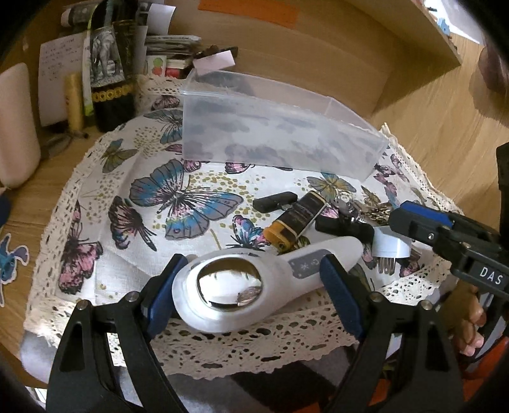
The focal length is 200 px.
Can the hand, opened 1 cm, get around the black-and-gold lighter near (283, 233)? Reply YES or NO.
NO.
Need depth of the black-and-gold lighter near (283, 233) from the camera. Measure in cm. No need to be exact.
Around 14 cm.
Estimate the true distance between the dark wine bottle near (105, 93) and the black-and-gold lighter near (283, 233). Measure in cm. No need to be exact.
Around 28 cm.
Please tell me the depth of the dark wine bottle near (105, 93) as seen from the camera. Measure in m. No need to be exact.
Around 0.17 m.
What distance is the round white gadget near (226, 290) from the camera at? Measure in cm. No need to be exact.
Around 8 cm.
